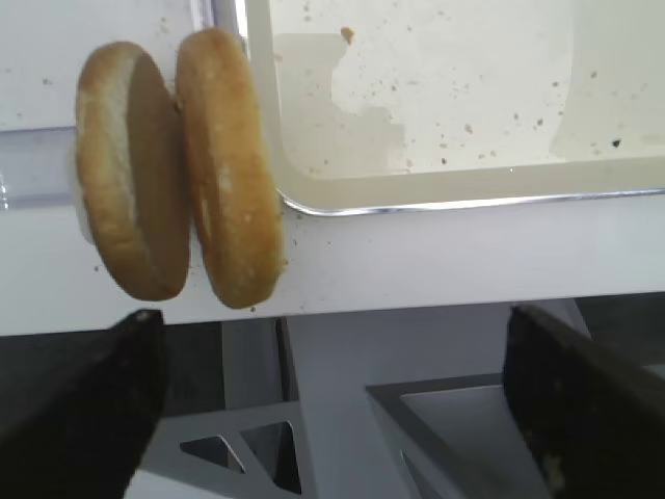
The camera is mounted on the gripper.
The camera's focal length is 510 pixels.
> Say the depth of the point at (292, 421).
I'd say 447 mm.
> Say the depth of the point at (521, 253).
I'd say 255 mm.
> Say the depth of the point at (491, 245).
I'd say 253 mm.
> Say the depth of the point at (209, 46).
I'd say 148 mm.
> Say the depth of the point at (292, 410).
I'd say 463 mm.
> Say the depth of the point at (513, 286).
I'd say 261 mm.
